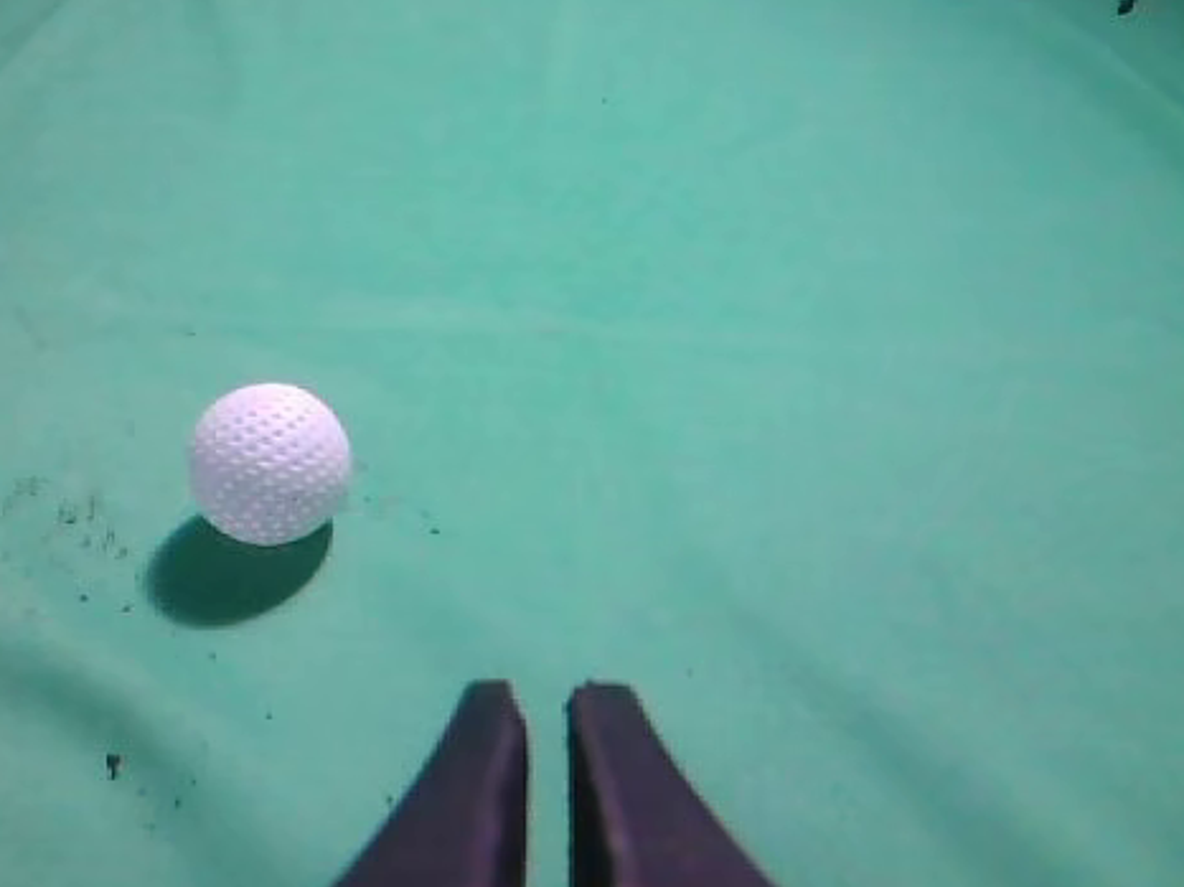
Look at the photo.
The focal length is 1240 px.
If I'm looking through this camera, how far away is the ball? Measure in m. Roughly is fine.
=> It's about 0.29m away.
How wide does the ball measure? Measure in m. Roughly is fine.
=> Close to 0.04m.
